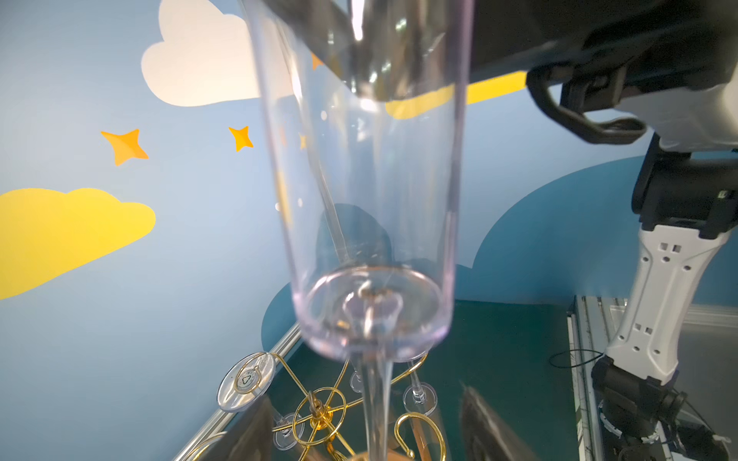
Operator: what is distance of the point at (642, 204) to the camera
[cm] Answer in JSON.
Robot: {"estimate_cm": 31.9}
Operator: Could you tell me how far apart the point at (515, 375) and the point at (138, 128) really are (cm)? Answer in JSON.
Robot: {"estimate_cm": 90.9}
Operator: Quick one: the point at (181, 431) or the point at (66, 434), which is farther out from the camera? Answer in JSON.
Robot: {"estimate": "point at (181, 431)"}
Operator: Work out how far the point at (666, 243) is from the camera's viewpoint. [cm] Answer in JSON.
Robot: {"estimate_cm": 30.5}
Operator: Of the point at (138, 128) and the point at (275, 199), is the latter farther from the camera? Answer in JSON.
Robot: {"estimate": true}
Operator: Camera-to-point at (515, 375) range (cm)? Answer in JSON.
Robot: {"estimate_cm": 56.3}
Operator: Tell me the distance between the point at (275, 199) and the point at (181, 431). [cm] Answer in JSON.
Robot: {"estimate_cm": 57.4}
